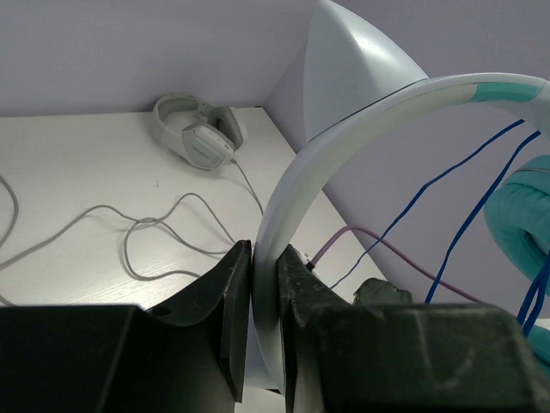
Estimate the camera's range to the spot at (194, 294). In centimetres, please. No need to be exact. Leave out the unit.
9

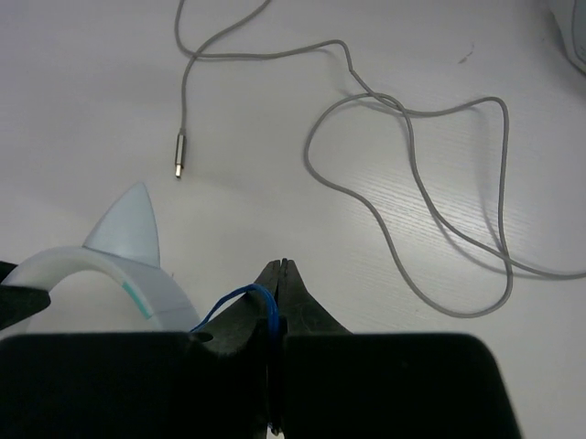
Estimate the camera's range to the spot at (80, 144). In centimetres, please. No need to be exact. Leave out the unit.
41

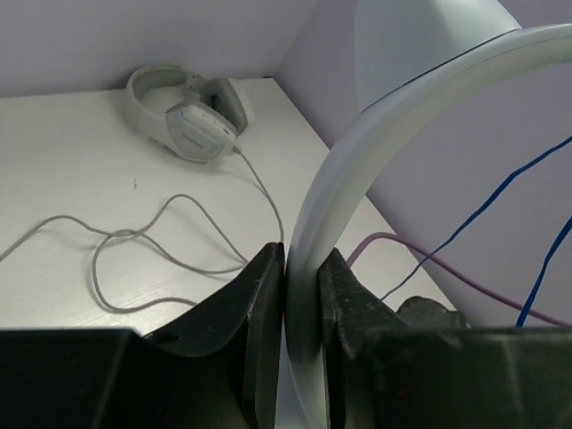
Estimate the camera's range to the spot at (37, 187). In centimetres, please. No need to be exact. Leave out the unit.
60

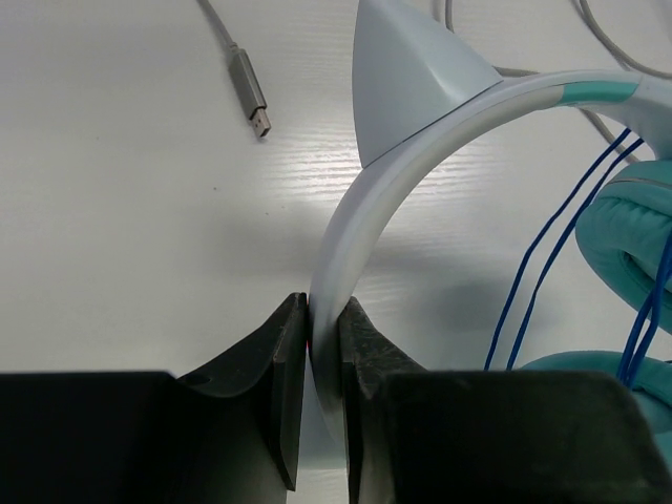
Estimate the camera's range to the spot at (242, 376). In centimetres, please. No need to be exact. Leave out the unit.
8

